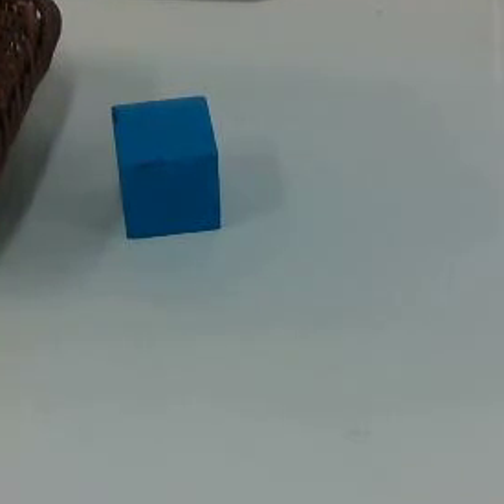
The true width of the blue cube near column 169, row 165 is 5 cm.
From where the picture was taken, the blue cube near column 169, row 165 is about 55 cm away.
